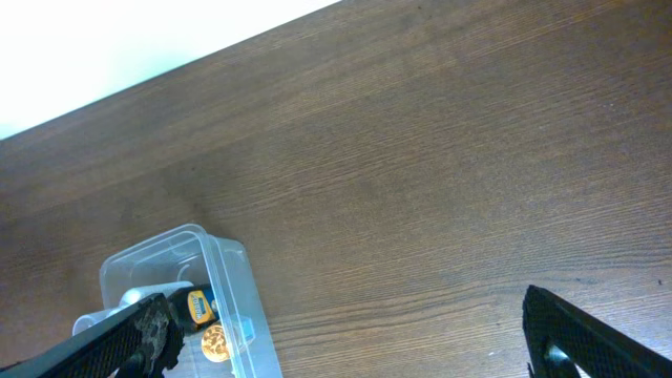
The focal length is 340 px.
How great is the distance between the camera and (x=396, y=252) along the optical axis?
0.39m

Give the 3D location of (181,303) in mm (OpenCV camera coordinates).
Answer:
(-162, 124, 361)

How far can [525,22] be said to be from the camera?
39.8cm

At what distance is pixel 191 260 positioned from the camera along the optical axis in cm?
44.4

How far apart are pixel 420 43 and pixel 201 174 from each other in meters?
0.34

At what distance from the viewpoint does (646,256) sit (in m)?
0.33

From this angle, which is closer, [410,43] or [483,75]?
[483,75]

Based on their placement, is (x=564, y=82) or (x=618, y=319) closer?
(x=618, y=319)

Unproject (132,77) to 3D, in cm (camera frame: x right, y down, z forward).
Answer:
(-30.4, -16.8, 51.2)

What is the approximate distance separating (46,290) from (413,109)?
1.902 feet

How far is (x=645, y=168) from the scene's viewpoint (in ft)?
1.12

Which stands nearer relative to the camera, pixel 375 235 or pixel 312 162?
pixel 375 235

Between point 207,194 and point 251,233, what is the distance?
0.09m

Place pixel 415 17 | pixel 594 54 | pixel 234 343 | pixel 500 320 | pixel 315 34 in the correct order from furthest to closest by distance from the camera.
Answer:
pixel 315 34, pixel 415 17, pixel 594 54, pixel 500 320, pixel 234 343

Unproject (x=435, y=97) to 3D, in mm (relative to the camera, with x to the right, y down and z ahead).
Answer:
(122, -109, 408)

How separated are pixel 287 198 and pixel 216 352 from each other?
0.19 metres

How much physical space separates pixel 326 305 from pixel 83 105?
0.50 meters

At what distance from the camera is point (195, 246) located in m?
0.41

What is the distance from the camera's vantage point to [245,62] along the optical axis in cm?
48.3

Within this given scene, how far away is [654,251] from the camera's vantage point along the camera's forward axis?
1.077 ft

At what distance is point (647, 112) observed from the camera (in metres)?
0.35

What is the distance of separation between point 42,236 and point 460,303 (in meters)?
0.60

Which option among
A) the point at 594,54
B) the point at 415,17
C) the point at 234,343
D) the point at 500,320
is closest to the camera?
the point at 234,343
